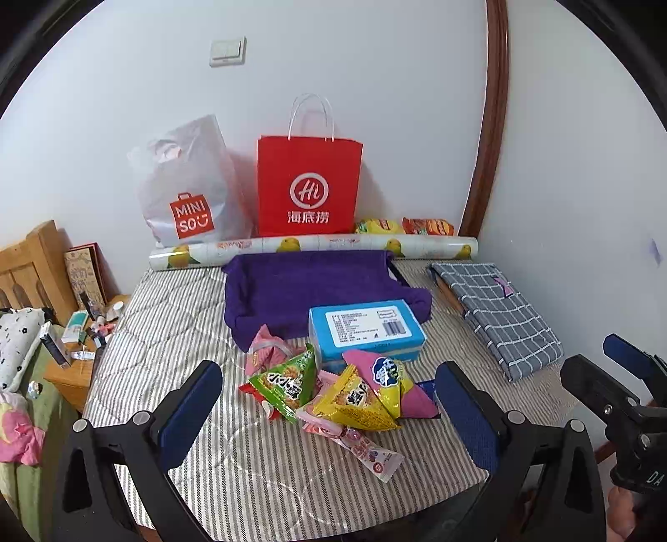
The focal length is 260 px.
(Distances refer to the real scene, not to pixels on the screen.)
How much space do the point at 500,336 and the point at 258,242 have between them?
0.52 meters

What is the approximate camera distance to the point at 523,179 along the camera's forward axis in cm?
55.2

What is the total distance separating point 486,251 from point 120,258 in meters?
1.23

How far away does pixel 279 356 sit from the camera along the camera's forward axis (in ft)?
1.02

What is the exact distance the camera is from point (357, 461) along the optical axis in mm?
251

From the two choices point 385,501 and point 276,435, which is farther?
point 276,435

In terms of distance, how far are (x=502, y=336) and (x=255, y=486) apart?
0.46 m

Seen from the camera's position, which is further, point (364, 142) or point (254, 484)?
point (364, 142)

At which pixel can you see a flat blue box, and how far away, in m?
[365, 334], 0.341 m

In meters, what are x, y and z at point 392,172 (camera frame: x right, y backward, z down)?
(0.183, -0.675, -0.340)

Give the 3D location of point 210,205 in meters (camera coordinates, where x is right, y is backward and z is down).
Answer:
(-0.250, -0.478, -0.178)

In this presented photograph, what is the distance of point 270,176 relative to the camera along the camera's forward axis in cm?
49.7

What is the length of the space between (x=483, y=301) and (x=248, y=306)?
0.47m

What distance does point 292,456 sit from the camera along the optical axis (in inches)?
9.82

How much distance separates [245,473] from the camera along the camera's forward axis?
223 millimetres

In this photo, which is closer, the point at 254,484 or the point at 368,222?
the point at 254,484

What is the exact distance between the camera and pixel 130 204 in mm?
537

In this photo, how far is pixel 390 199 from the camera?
724 millimetres
